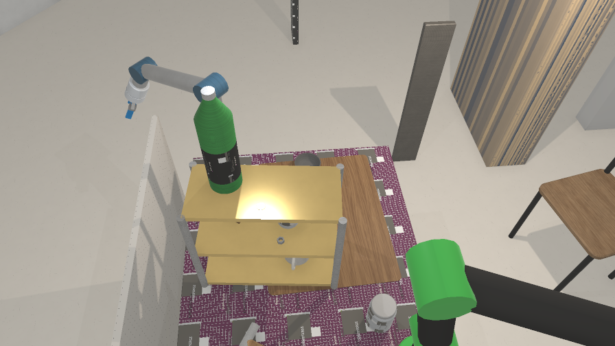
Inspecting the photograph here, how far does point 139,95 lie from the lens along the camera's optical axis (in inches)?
63.01

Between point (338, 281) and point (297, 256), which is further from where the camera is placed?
point (338, 281)

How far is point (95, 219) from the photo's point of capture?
2.63 meters

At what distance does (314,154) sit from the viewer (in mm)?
1732

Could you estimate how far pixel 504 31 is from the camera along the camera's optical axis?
2602 mm

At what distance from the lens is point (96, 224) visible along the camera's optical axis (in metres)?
2.61

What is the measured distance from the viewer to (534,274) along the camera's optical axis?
244.7 cm

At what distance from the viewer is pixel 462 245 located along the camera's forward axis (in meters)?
2.56

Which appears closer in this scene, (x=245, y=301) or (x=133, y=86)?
(x=245, y=301)

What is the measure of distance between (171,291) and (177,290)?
3.86 inches

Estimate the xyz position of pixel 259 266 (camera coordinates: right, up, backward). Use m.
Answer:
(-0.153, -0.299, -1.438)

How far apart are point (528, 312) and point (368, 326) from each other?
1.969ft

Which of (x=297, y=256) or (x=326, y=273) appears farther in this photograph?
(x=326, y=273)

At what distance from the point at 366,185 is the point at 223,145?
2.519 feet

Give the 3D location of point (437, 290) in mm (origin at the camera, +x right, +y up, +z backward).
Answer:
(230, -208, -792)

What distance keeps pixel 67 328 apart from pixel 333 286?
1.57 meters

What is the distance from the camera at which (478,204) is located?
2743 millimetres
